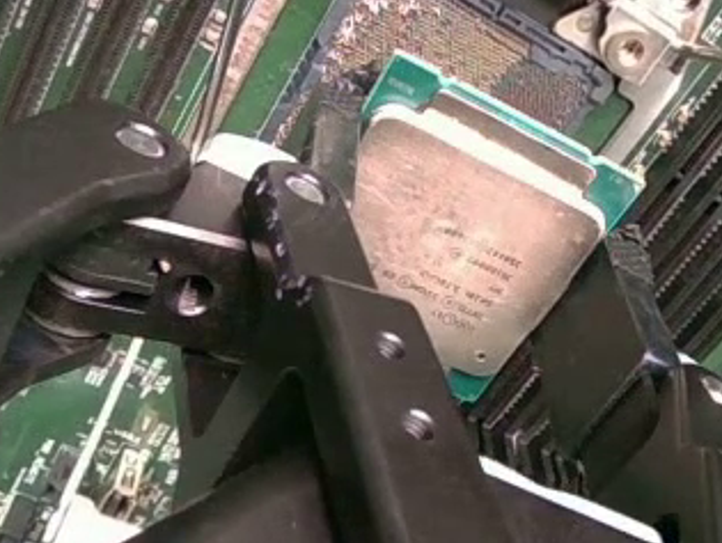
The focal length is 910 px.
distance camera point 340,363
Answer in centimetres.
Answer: about 8.4 centimetres
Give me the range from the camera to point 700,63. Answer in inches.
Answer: about 6.5 inches
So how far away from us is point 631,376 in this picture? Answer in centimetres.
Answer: about 12.2 centimetres
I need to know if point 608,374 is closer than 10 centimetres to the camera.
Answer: nope
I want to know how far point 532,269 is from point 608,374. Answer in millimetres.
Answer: about 24 millimetres
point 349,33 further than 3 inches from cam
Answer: yep
